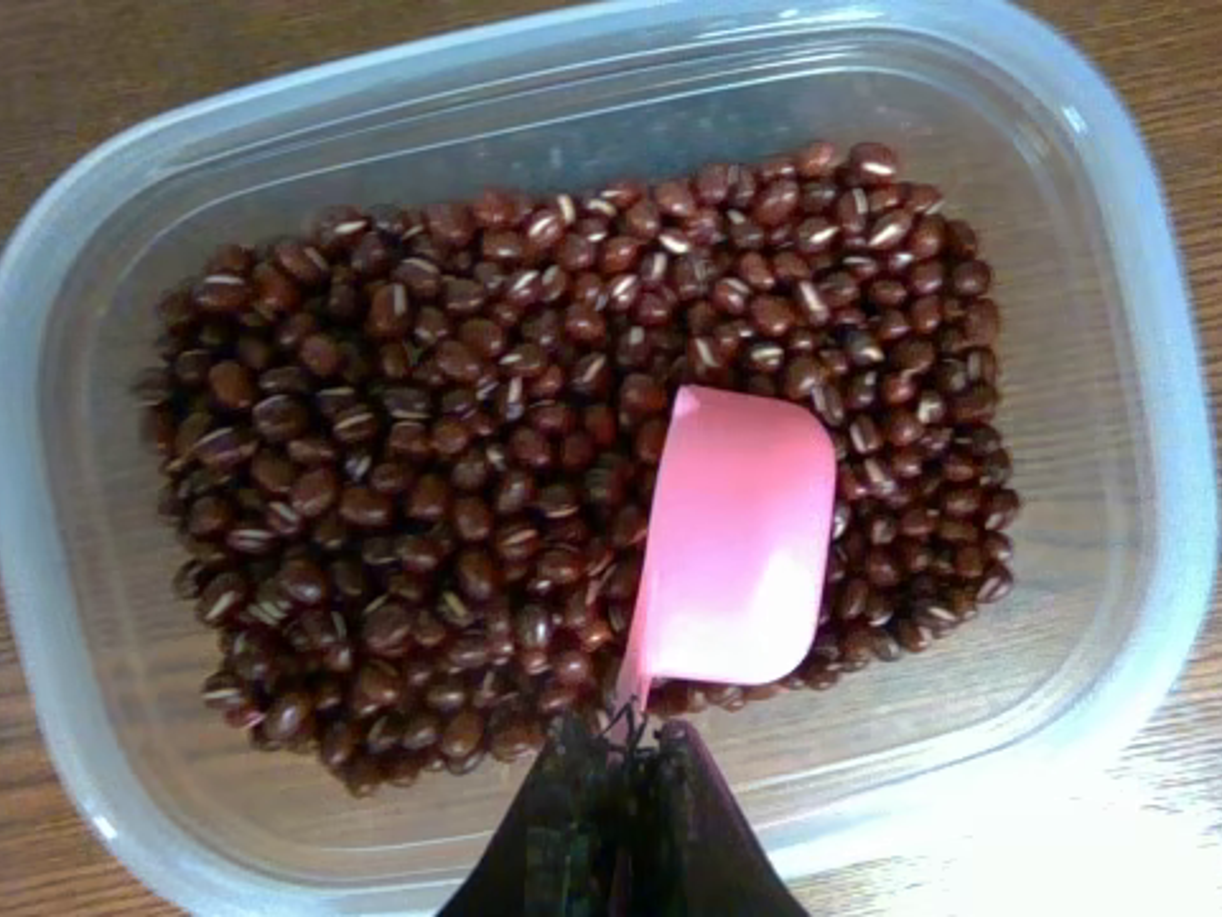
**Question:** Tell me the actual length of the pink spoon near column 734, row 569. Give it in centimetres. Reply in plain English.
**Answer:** Looks like 4 centimetres.

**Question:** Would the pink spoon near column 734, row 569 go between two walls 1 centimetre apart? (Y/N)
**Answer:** N

